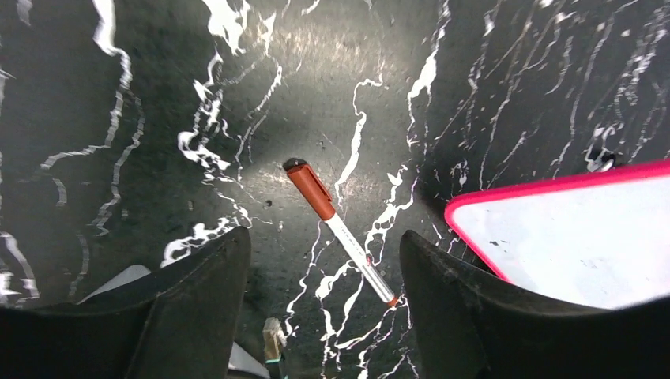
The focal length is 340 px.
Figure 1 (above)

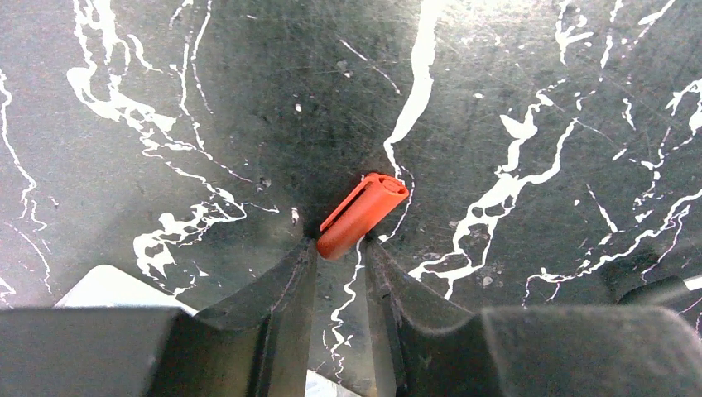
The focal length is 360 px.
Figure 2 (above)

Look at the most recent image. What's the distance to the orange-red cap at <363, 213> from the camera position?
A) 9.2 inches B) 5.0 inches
B) 5.0 inches
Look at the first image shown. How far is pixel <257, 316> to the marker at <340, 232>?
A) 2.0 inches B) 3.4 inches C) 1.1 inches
B) 3.4 inches
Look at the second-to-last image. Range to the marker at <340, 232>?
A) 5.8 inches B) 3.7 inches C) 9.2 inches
C) 9.2 inches
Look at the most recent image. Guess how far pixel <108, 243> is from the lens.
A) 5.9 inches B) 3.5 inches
A) 5.9 inches
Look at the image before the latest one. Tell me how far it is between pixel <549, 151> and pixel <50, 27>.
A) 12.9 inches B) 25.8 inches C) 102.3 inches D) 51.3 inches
A) 12.9 inches
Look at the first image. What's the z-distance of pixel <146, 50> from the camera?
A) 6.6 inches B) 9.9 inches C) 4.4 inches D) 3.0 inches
A) 6.6 inches
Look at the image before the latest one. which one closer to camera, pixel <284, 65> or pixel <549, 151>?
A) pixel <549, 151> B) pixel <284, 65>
B) pixel <284, 65>
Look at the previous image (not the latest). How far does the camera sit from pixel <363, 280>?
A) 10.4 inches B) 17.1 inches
A) 10.4 inches
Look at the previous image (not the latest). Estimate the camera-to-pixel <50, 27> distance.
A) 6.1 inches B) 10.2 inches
A) 6.1 inches
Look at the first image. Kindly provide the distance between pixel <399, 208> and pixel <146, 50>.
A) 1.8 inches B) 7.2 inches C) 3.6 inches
B) 7.2 inches
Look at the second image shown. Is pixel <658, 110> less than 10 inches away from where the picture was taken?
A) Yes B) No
A) Yes
